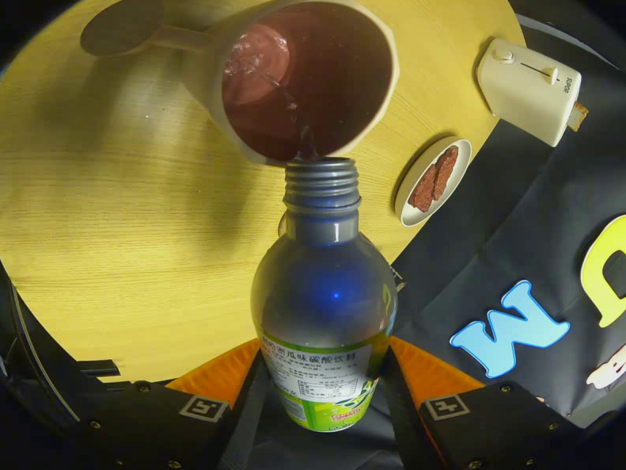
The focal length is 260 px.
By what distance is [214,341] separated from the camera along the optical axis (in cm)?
45.6

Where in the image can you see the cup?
[305,77]

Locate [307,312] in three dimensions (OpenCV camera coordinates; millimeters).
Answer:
(-2, 31, 86)

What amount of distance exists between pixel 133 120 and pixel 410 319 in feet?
2.84

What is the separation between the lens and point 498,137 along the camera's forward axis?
53.4 centimetres

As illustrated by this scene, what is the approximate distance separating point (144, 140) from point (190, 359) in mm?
496

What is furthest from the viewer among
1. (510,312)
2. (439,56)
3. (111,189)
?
(510,312)

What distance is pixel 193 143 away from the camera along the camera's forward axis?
19.7 cm

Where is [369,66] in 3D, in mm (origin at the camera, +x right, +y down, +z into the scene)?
(30, -107, 112)

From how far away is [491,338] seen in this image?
0.58 metres

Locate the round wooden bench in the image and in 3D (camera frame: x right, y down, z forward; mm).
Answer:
(115,203), at (-184, -34, 189)

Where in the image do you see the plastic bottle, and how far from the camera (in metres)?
(324, 297), 0.085 metres

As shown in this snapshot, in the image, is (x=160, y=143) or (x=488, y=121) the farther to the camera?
(x=488, y=121)

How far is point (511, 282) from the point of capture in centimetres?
55.2

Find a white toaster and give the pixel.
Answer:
[530,90]

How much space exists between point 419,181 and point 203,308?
0.43 m

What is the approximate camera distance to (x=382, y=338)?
9.8cm

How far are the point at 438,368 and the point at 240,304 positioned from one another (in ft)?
1.21

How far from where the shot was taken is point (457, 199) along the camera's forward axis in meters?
0.64

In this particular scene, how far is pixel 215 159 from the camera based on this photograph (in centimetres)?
22.1

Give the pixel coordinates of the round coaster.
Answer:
[121,25]

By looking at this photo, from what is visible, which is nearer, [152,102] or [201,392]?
[201,392]
